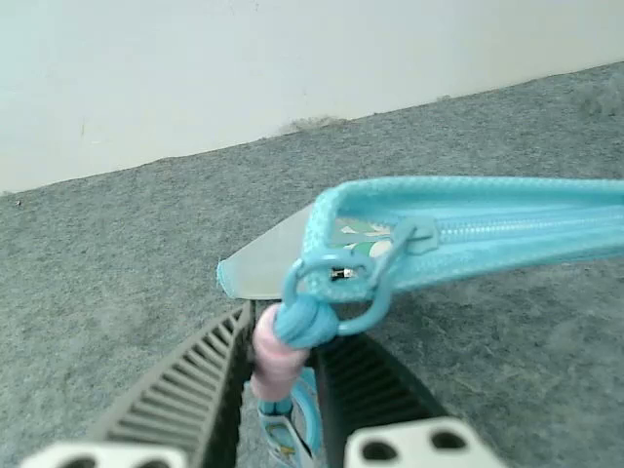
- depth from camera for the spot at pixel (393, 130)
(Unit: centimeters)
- Around 44.7 centimeters.
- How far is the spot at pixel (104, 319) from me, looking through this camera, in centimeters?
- The depth is 30.8 centimeters.
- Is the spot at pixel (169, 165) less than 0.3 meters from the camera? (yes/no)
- no
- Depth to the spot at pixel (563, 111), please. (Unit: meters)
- Around 0.428 meters.
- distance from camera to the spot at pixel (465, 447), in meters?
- Roughly 0.071 meters.
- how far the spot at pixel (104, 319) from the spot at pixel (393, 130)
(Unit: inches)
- ~12.4 inches
